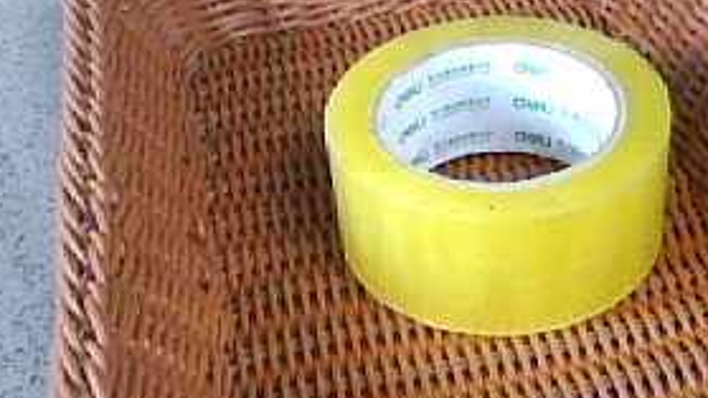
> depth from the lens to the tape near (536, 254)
Roughly 14.3 in
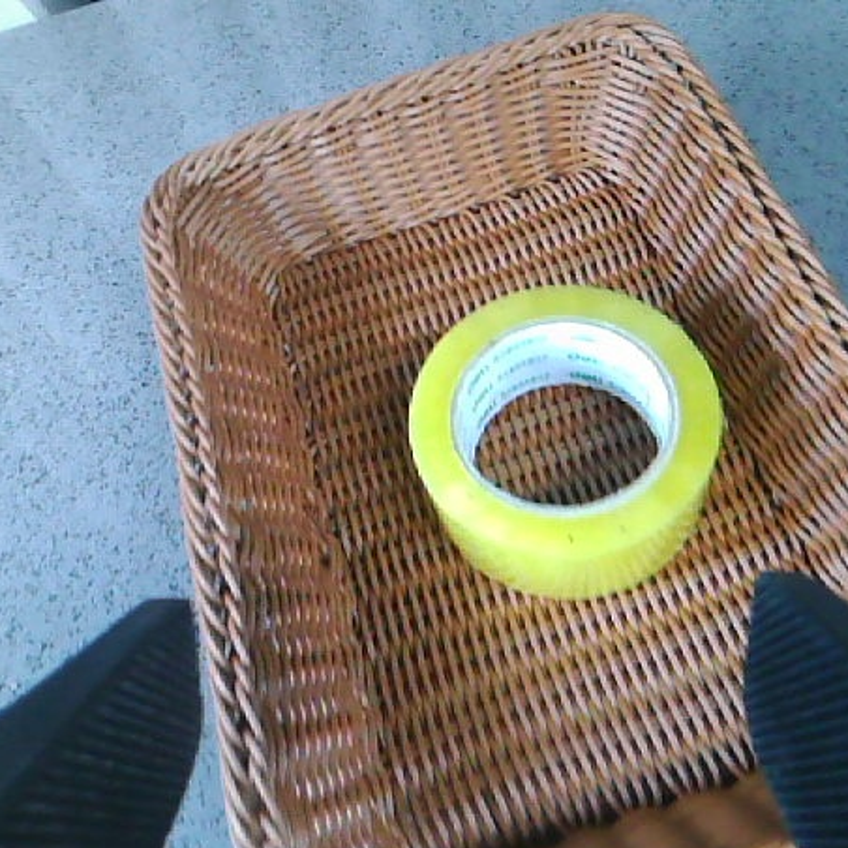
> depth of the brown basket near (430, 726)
Roughly 13.0 in
